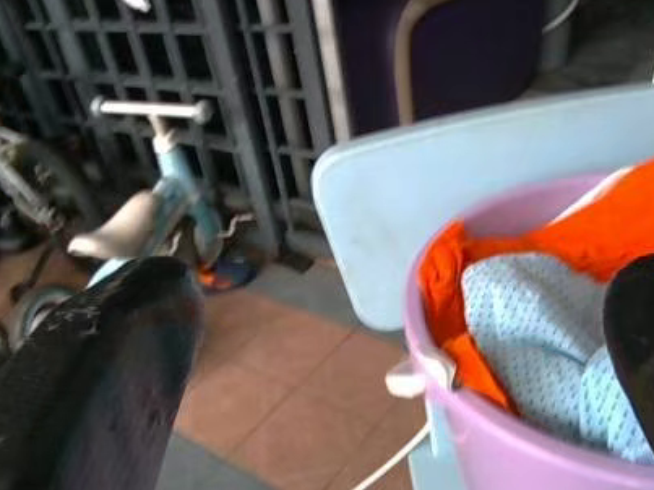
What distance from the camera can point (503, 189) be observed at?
1.866ft

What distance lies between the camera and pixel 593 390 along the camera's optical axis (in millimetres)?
375

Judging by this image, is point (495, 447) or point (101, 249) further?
point (101, 249)

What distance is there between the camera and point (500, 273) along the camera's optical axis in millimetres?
471

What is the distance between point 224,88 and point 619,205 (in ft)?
3.34

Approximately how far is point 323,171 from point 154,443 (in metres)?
0.50

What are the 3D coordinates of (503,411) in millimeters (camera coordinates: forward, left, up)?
(362, -99, -93)

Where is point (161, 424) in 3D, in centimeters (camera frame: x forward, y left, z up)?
(8.6, 2.1, -2.3)

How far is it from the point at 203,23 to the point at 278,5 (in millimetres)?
179

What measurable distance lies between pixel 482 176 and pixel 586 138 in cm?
9.8

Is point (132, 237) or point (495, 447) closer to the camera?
point (495, 447)

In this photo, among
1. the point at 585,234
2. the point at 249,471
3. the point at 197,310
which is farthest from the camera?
the point at 249,471

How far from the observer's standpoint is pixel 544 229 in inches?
21.73

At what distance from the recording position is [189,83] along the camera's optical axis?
4.855 feet

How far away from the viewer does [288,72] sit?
1355mm

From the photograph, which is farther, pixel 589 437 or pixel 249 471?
pixel 249 471

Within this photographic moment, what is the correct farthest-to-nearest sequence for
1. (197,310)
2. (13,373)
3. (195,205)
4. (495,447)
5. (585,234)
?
(195,205) → (585,234) → (495,447) → (197,310) → (13,373)

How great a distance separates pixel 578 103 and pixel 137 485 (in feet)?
1.84

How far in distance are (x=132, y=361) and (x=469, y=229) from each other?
0.48 metres

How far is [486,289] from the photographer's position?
45.8 centimetres

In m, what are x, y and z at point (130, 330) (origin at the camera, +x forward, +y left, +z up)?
(0.076, 0.022, -0.010)

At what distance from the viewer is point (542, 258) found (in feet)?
1.61

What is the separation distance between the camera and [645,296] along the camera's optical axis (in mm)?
91
